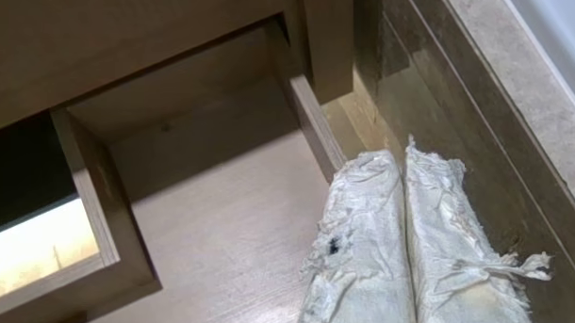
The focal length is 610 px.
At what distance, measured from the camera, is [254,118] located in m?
0.82

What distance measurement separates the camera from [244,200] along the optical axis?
30.92 inches

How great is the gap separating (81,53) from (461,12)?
14.32 inches

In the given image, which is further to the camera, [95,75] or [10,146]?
[10,146]

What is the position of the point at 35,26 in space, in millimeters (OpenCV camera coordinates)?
(-219, -117, 561)

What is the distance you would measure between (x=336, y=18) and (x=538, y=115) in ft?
1.13

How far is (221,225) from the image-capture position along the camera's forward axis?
2.557 feet

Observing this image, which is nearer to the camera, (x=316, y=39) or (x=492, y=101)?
(x=492, y=101)

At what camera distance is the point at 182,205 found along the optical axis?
31.23 inches

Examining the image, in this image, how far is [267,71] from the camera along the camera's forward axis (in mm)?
822

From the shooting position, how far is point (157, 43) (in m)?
0.66

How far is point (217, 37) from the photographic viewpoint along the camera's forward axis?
2.369 feet

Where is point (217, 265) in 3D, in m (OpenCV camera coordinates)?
(-0.087, 0.130, 0.759)

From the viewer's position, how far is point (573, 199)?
0.42 metres

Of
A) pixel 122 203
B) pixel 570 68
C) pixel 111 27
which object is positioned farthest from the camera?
pixel 122 203

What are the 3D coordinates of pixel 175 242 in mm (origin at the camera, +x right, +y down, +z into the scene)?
(-141, 104, 781)

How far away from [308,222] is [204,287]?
152 millimetres

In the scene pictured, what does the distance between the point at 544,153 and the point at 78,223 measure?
604 millimetres

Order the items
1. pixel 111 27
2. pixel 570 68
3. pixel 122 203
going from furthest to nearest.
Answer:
1. pixel 122 203
2. pixel 111 27
3. pixel 570 68

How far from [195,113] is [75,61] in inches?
8.97

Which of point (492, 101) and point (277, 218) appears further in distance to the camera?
point (277, 218)

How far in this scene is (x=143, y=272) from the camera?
72.7cm

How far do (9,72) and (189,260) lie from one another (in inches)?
11.75
